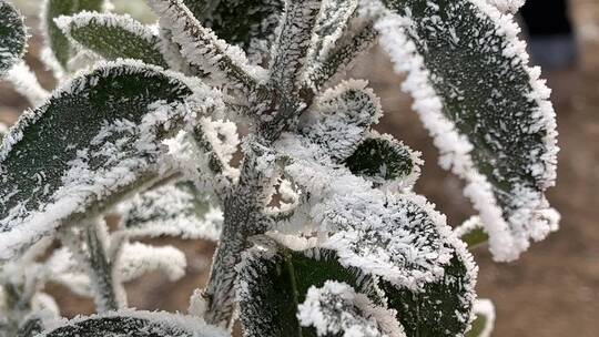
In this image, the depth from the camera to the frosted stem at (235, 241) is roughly 9.1 in.
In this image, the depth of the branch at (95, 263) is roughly 11.2 in.
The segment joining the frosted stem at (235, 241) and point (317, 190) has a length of 1.2 in.
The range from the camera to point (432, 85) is 7.2 in.
